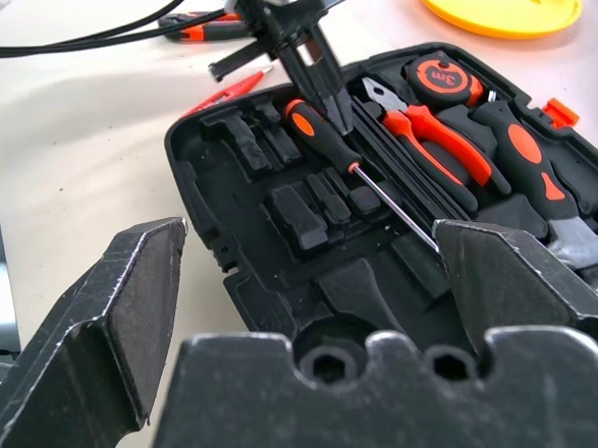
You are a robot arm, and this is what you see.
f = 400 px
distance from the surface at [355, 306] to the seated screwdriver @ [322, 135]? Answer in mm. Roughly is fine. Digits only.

135

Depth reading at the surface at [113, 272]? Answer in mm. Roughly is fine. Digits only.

66

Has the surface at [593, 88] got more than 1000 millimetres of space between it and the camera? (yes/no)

no

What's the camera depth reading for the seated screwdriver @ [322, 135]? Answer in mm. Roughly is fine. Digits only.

300

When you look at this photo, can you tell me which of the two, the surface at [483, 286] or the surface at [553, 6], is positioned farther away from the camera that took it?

surface at [553, 6]

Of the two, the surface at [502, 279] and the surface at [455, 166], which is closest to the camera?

surface at [502, 279]

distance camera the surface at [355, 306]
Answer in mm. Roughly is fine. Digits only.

226

